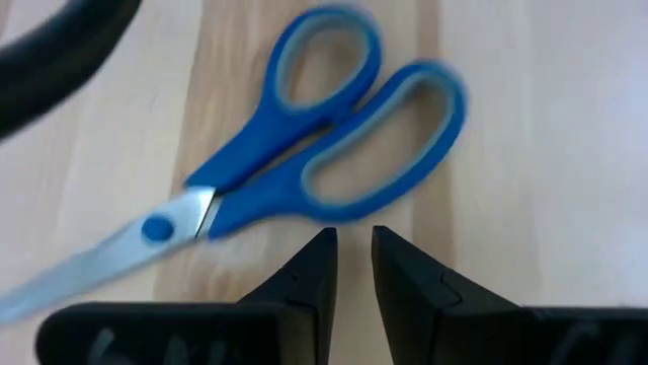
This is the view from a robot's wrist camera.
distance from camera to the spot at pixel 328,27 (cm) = 13
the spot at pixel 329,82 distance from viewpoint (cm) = 13
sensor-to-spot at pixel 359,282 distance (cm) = 11
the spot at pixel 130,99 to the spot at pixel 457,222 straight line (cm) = 14
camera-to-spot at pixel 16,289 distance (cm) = 12
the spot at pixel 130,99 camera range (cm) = 13
